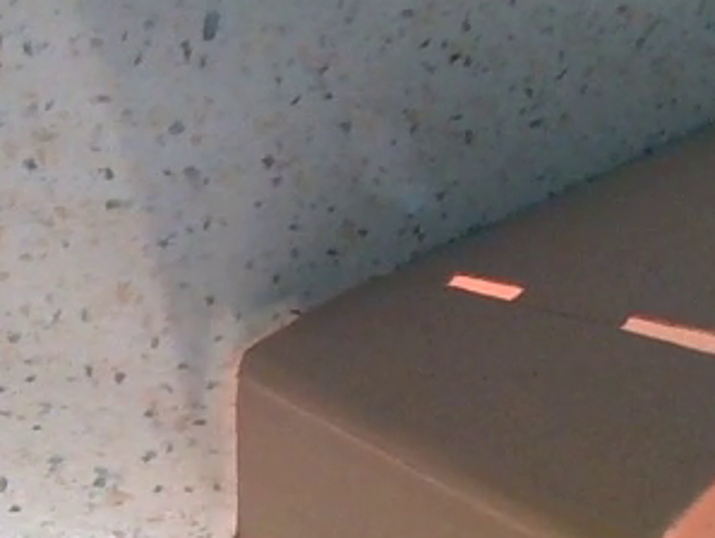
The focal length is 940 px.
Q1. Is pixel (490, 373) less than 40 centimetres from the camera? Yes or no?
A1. Yes.

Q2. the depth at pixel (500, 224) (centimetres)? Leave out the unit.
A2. 22.9

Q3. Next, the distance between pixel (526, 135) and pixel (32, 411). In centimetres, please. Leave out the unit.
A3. 13.1

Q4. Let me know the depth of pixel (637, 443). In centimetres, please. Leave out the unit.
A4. 13.1

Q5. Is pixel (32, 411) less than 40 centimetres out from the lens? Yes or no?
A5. Yes.

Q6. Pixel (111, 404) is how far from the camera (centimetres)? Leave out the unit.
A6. 17.9

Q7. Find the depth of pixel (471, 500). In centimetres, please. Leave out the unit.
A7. 13.2

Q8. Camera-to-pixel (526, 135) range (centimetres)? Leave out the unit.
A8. 23.0

